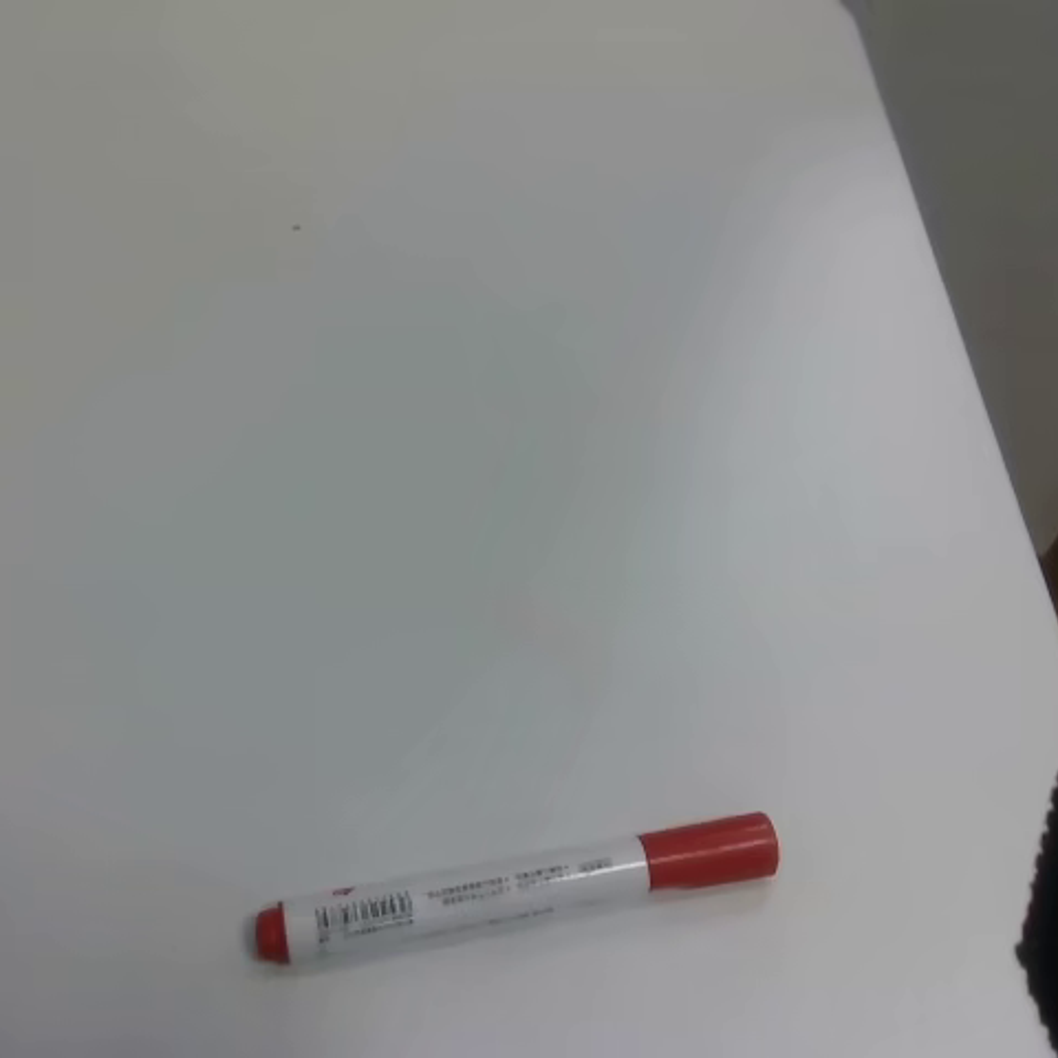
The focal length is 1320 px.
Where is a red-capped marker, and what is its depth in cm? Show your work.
Pixel: (512, 889)
Endpoints: (252, 938), (777, 842)
Size in the image = sqrt((777 - 252)^2 + (938 - 842)^2) = 534 px
True size: about 14.4 cm
Depth = focal length * true size / size in the image = 1320 * 14.4 / 534 = 35.6 cm
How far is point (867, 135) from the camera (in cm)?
56.3
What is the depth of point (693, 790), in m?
0.387
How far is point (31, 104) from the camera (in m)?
0.563
